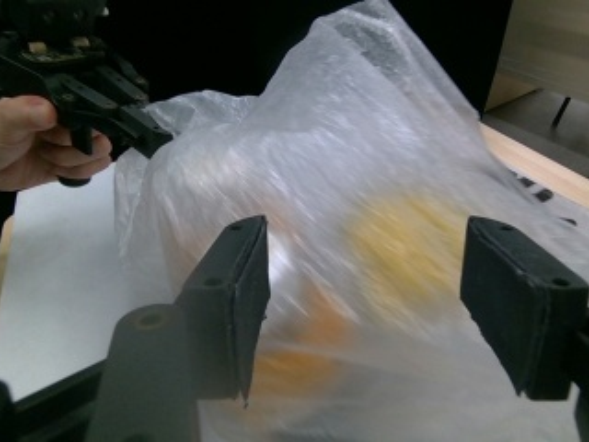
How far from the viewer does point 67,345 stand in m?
0.326

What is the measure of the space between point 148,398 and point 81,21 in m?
0.290

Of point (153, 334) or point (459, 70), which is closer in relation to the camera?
point (153, 334)

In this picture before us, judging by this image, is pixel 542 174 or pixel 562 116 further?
pixel 562 116

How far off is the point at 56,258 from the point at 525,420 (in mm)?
420

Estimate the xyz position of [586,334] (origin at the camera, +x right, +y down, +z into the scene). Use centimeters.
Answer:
(5.1, 2.0, 6.5)

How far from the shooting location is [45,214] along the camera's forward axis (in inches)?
18.62

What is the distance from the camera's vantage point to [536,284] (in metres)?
0.066

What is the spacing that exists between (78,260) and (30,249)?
0.066 meters

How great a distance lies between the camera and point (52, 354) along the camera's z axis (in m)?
0.322

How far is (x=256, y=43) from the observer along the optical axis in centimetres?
89.9

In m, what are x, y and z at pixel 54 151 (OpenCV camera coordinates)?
(-0.174, -0.050, 0.307)

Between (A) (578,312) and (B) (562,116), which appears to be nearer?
(A) (578,312)

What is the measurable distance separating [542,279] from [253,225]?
2.48 inches

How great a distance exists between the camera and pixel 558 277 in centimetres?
6.7

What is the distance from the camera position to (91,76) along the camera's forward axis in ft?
0.899

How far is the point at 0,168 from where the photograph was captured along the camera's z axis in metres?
0.310

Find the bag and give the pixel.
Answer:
[383, 157]
